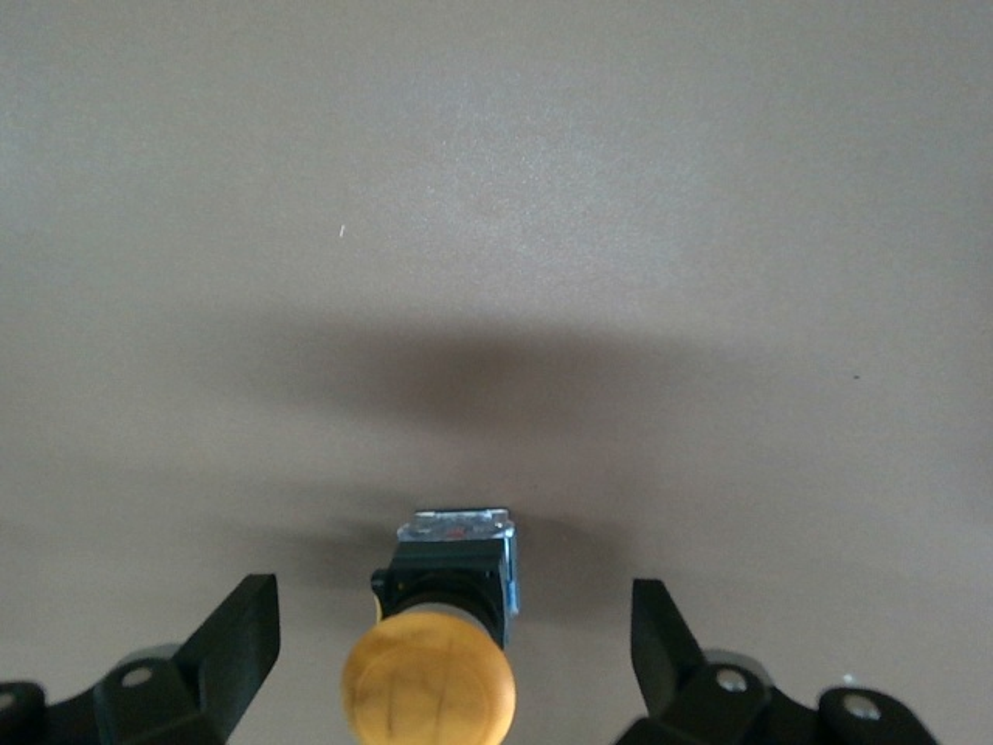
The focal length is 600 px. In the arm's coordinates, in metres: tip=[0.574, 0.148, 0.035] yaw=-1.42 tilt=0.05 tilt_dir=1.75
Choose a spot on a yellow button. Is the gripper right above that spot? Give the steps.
Yellow button: pixel (425, 679)
Spot straight below the gripper: (460, 593)
Offset right in the picture ≈ -0.003 m
Offset up in the picture ≈ -0.001 m
Picture right, in the arm's axes = (cos(yaw), sin(yaw)) = (cos(-1.42), sin(-1.42)) = (0.150, -0.989)
Picture up, in the arm's axes = (-sin(yaw), cos(yaw)) = (0.989, 0.150)
Move = offset right × picture right + offset up × picture up = -0.003 × (0.150, -0.989) + (-0.001) × (0.989, 0.150) = (-0.001, 0.003) m
Goal = tip + move = (0.574, 0.148) + (-0.001, 0.003) = (0.573, 0.151) m
Distance to move = √((-0.001)² + 0.003²) = 0.003 m
Lined up (within 0.02 m)? 0.003 < 0.02, so yes
